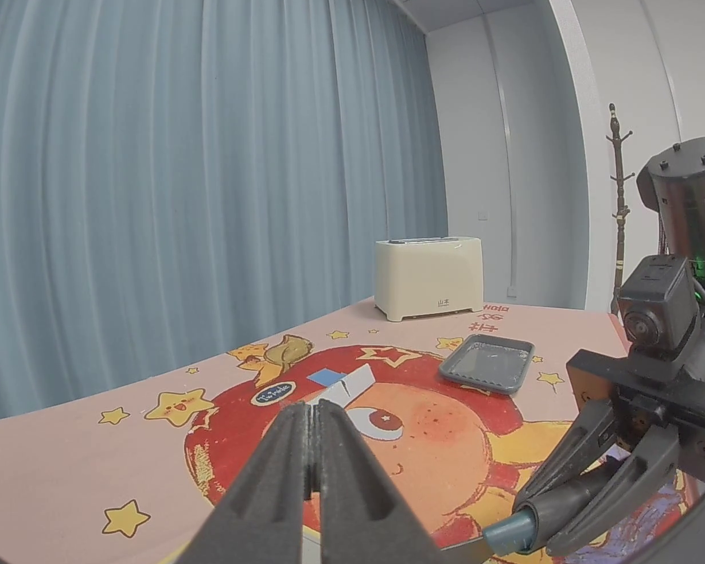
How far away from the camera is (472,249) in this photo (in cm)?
65.0

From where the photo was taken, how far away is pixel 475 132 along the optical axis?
248.0 cm

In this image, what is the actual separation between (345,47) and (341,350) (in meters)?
1.71

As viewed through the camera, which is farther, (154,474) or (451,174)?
(451,174)

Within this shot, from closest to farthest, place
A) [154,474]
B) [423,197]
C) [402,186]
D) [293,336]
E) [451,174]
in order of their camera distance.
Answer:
[154,474] < [293,336] < [402,186] < [423,197] < [451,174]

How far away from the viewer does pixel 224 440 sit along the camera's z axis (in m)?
0.27

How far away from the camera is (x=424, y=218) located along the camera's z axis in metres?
2.33

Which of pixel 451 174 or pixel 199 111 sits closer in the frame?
pixel 199 111

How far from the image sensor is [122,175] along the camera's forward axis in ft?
2.09

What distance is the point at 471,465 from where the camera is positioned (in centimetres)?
23.7

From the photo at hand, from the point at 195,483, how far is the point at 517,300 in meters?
2.88

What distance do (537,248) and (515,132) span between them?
1.01 m

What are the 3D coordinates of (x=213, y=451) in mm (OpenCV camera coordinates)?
(-127, 168, 247)

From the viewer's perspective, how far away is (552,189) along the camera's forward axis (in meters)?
2.26

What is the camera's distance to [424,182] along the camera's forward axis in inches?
90.73

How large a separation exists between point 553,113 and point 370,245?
2062mm

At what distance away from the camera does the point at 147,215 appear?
2.355 feet

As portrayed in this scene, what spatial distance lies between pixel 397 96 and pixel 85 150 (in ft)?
6.54

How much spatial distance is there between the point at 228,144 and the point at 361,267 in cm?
98.5

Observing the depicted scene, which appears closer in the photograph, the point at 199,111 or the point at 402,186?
the point at 199,111

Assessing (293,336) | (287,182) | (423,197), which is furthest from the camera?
(423,197)

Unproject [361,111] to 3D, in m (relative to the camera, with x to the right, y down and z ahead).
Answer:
(0.078, -0.972, 1.555)

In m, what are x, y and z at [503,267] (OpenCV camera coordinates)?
(1.380, -0.115, 2.612)
